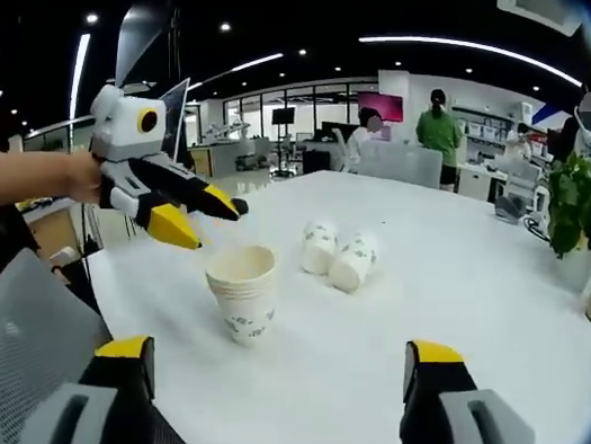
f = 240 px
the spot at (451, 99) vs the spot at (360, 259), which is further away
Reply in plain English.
Measured from the camera, the farther of the spot at (451, 99) and the spot at (360, 259) is the spot at (451, 99).
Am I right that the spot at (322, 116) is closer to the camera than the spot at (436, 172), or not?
no
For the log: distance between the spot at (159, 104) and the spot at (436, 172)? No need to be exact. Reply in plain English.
A straight line from the spot at (159, 104) to the spot at (436, 172) would be 1.1 meters long.
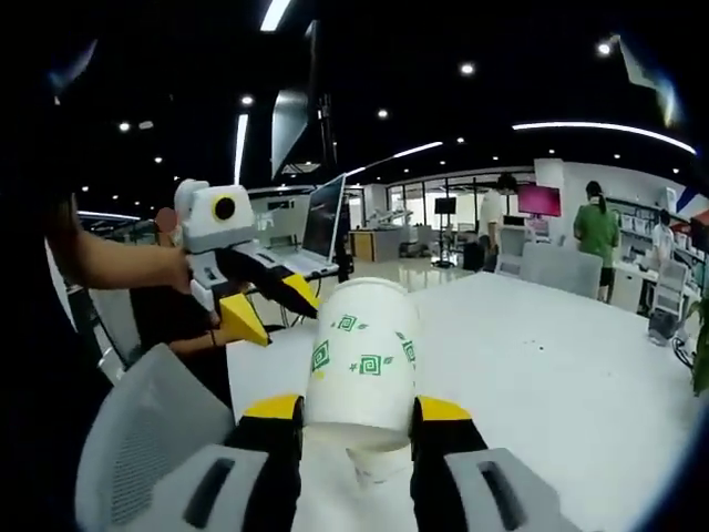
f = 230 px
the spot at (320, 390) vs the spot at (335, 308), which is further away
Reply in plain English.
Measured from the camera, the farther of the spot at (320, 390) and the spot at (335, 308) is the spot at (335, 308).
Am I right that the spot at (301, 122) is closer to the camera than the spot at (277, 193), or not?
yes
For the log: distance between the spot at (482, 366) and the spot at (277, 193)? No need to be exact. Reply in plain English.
A straight line from the spot at (482, 366) to the spot at (277, 193) would be 5.9 meters long.
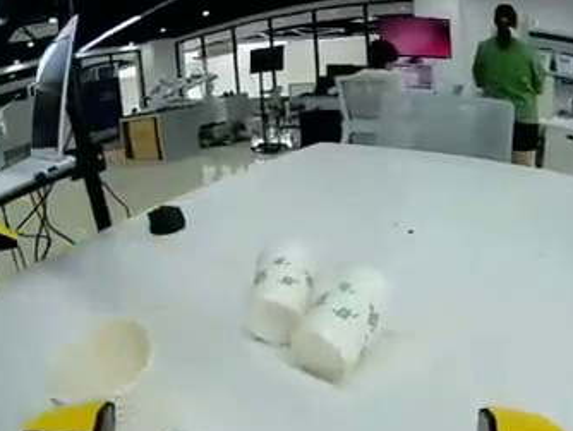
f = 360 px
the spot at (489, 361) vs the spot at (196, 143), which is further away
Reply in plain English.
Measured from the camera, the farther of the spot at (489, 361) and the spot at (196, 143) is the spot at (196, 143).
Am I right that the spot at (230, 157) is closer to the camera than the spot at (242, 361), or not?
no
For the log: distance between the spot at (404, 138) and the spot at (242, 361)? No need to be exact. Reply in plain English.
A straight line from the spot at (404, 138) to the spot at (242, 361) would be 1.0 meters long.
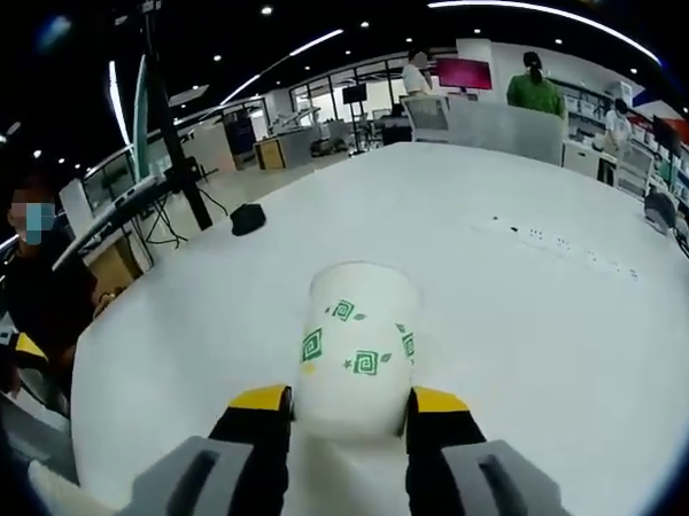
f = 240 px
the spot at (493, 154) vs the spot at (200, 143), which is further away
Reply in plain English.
Measured from the camera, the farther of the spot at (493, 154) and the spot at (200, 143) is the spot at (200, 143).
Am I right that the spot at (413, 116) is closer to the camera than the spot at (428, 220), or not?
no
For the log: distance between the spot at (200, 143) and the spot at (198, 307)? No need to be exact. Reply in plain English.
A straight line from the spot at (200, 143) to the spot at (198, 307) would be 6.1 meters long.
